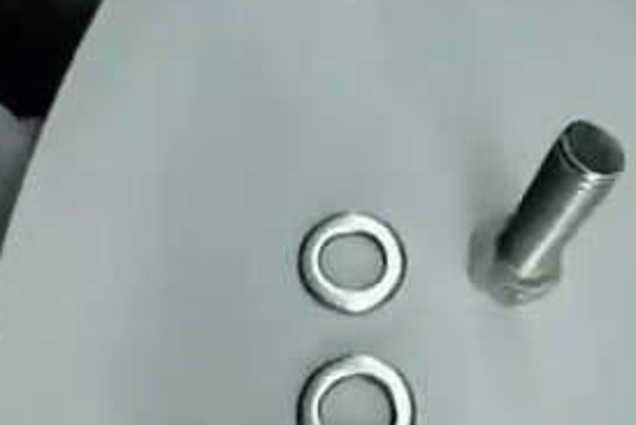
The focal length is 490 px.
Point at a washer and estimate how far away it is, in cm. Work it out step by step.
Position in the image: (370, 368)
Endpoints: (300, 412), (414, 412)
Apparent size = 414 - 300 = 114 px
Actual size ≈ 3.5 cm
Distance from the camera = focal length × actual size / apparent size = 490 × 3.5 / 114 = 15.0 cm
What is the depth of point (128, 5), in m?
0.25
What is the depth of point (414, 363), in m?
0.15
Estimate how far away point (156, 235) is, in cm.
17.5
